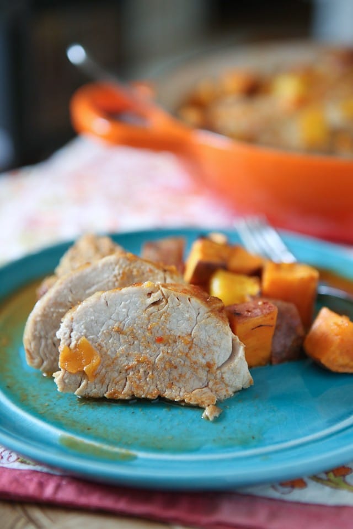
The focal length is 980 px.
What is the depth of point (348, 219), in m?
0.556
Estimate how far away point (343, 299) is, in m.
0.477
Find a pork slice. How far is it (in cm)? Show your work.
Location: (151, 346)
Endpoints: (60, 341), (242, 351)
Span in the image = √((242 - 60)² + (351 - 341)²) = 182 px
Actual span ≈ 7.2 cm
Depth = focal length · actual span / span in the image = 980 · 7.2 / 182 = 38.8 cm
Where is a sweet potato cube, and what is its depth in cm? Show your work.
Location: (254, 329)
Endpoints: (249, 301), (261, 365)
Span in the image = √((261 - 249)² + (365 - 301)²) = 65 px
Actual span ≈ 2.7 cm
Depth = focal length · actual span / span in the image = 980 · 2.7 / 65 = 40.7 cm
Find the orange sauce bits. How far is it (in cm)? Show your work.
Location: (80, 359)
Endpoints: (60, 352), (99, 363)
Span in the image = √((99 - 60)² + (363 - 352)²) = 41 px
Actual span ≈ 1.6 cm
Depth = focal length · actual span / span in the image = 980 · 1.6 / 41 = 38.2 cm
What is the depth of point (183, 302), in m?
0.388
